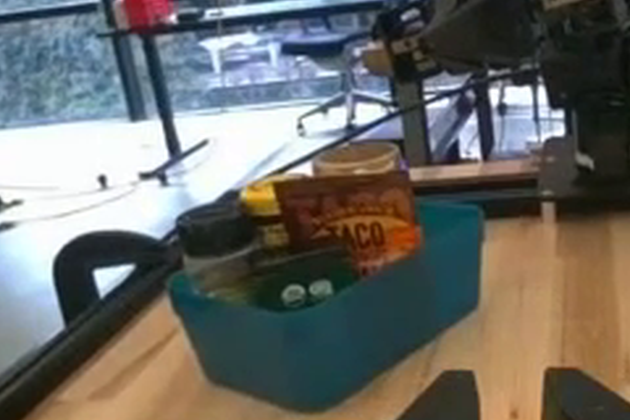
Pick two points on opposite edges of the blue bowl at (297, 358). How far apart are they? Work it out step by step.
Actual span ≈ 18.9 cm
Edges: (199, 357), (478, 275)
Span in the image = √((478 - 199)² + (357 - 275)²) = 291 px
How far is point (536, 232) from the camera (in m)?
0.720
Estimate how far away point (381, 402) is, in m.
0.487
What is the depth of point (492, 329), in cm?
55.8
